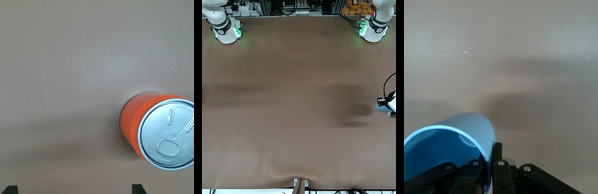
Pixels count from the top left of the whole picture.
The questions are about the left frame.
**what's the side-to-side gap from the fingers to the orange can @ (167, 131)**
19.0 cm right

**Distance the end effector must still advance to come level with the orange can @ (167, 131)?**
26.8 cm

